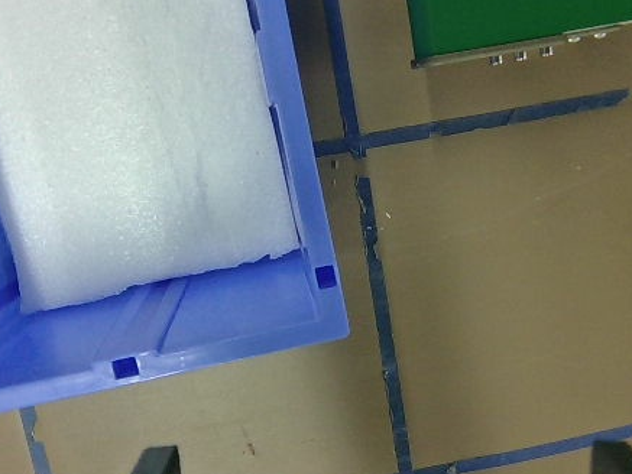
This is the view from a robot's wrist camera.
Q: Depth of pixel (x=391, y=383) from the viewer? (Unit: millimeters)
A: 461
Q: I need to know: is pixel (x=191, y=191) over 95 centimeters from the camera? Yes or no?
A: no
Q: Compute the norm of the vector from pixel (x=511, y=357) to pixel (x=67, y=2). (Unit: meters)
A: 0.359
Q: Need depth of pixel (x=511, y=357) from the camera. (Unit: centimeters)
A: 46.6
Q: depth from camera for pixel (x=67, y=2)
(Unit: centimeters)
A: 36.5
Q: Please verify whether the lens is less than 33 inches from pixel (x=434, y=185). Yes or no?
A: yes
